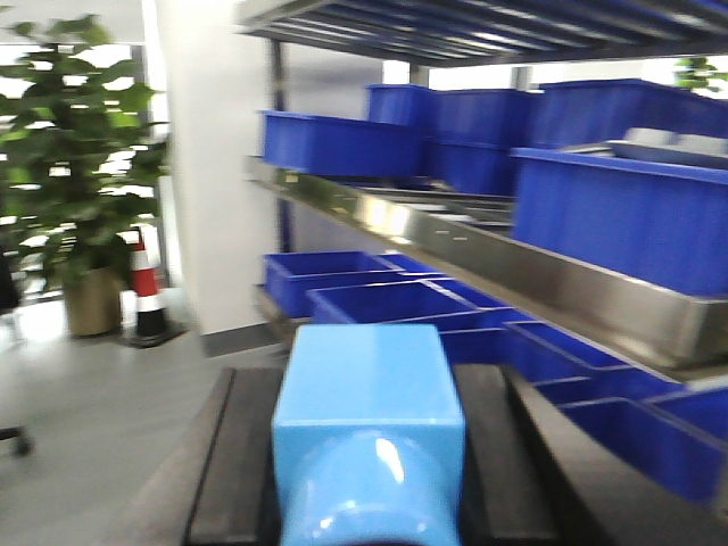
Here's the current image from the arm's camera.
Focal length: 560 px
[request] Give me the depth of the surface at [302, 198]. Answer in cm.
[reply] It's roughly 167.1 centimetres from the lens.
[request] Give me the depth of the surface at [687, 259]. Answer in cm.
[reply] It's roughly 72.8 centimetres from the lens.
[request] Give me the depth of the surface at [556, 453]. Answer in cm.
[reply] It's roughly 8.4 centimetres from the lens.
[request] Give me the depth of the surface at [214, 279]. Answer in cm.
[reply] It's roughly 245.8 centimetres from the lens.
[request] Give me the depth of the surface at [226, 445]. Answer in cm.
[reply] It's roughly 9.2 centimetres from the lens.
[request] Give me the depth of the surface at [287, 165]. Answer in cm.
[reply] It's roughly 187.2 centimetres from the lens.
